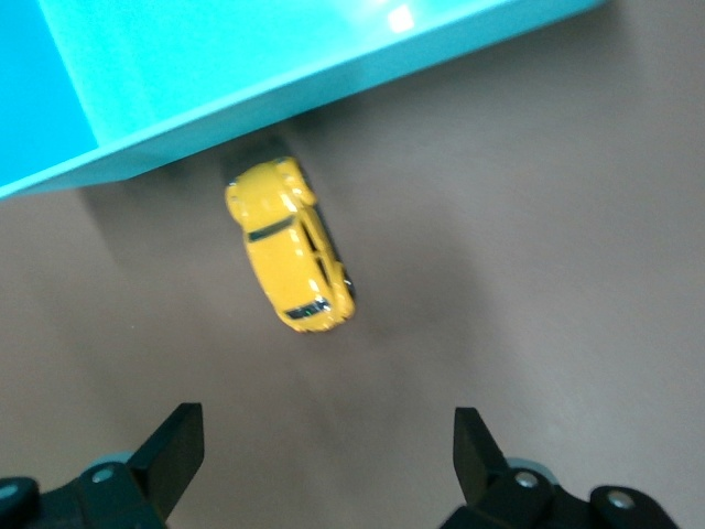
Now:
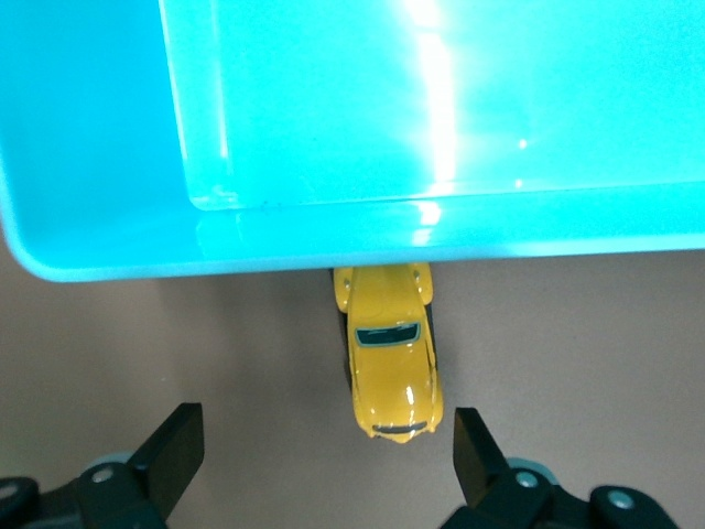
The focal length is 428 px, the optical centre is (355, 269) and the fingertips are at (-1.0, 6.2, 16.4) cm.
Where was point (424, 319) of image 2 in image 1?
[300, 211]
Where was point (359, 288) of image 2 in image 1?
[244, 199]
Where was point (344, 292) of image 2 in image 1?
[234, 207]
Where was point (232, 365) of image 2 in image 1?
[179, 301]
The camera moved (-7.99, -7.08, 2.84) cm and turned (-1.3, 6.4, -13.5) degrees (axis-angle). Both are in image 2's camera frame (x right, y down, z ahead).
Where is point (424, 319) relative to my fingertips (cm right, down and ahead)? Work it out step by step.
Same point in image 1: (300, 211)
Lens distortion: small
Corrected for the turn = (300, 211) rotated by (1.3, -6.4, 13.5) degrees = (267, 183)
Parallax in x = 267 - 424 = -157 px
Pixels from centre = 267 - 355 = -88 px
Depth = (focal length · move right - pixels from centre · move ahead) / parallax = (428 · (-7.99) - (-88) · 2.84) / (-157) = (-3419.72 - (-249.92)) / (-157) = -3169.8 / (-157) = 20.2 cm
Right of the camera = (x - centre x) · depth / focal length = (424 - 355) · 20.2 / 428 = 3.3 cm
Down from the camera = (y - centre y) · depth / focal length = (319 - 269) · 20.2 / 428 = 2.4 cm
From the fingertips = (right, down, depth) - fingertips = (3.3, 2.4, 20.2) - (-1.0, 6.2, 16.4) = (4.3, -3.8, 3.8) cm
If I closed now, would that point be between the fingertips? no
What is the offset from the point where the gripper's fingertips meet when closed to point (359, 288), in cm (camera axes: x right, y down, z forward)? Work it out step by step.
Same point in image 1: (244, 199)
Lens distortion: small
Corrected for the turn = (244, 199) rotated by (1.3, -6.4, 13.5) degrees = (213, 156)
Parallax in x = 213 - 359 = -146 px
Pixels from centre = 213 - 355 = -142 px
Depth = (focal length · move right - pixels from centre · move ahead) / parallax = (428 · (-7.99) - (-142) · 2.84) / (-146) = (-3419.72 - (-403.28)) / (-146) = -3016.44 / (-146) = 20.7 cm
Right of the camera = (x - centre x) · depth / focal length = (359 - 355) · 20.7 / 428 = 0.2 cm
Down from the camera = (y - centre y) · depth / focal length = (288 - 269) · 20.7 / 428 = 0.9 cm
From the fingertips = (right, down, depth) - fingertips = (0.2, 0.9, 20.7) - (-1.0, 6.2, 16.4) = (1.2, -5.3, 4.3) cm
If I closed now, would that point be between the fingertips? no
